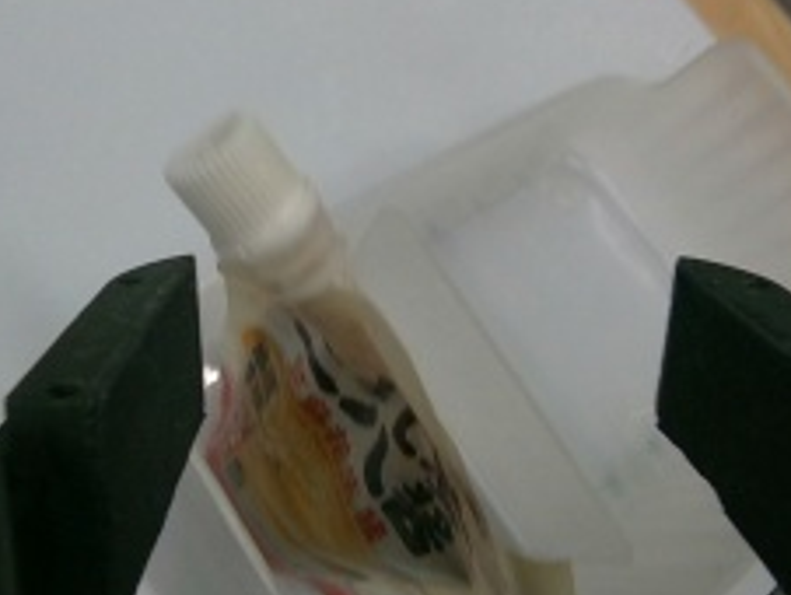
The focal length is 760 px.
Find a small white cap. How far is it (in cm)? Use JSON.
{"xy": [239, 187], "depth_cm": 11.2}
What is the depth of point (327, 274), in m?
0.123
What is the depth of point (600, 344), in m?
0.310
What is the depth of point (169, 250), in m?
0.276
